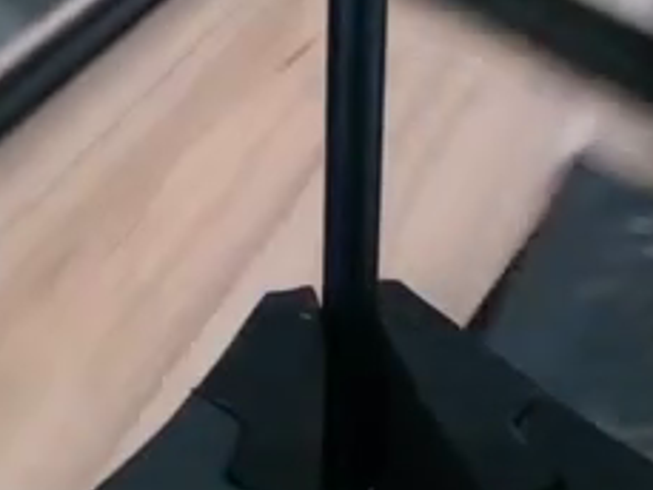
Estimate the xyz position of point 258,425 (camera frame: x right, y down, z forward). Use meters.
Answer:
(-0.005, 0.013, 0.070)

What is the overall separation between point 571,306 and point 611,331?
0.022 meters

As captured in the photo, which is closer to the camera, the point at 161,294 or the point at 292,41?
the point at 161,294

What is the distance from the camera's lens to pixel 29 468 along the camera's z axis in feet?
1.049

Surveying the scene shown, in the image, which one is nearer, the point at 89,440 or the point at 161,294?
the point at 89,440

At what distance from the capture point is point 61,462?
32.4 cm

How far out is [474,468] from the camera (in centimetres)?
6.6

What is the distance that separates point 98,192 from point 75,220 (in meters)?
0.020

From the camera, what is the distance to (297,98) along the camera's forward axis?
497 millimetres

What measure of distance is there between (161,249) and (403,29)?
0.816 ft

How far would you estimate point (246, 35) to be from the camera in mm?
517

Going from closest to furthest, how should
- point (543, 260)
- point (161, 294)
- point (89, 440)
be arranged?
point (89, 440), point (161, 294), point (543, 260)

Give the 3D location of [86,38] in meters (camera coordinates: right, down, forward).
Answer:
(-0.124, -0.107, 0.462)

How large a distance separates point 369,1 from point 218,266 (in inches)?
12.72

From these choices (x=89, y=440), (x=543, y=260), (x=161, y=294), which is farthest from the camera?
(x=543, y=260)

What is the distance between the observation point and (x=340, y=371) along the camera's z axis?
93 mm

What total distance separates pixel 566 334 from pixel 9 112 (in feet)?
0.915

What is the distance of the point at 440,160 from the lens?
501 millimetres

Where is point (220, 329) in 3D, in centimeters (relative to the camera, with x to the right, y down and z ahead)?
(-4.4, 3.4, 38.5)

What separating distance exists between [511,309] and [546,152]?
127 millimetres

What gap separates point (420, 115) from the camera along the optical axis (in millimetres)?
520

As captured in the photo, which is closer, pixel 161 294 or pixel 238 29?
pixel 161 294

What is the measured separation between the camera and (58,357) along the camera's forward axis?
35.1 cm
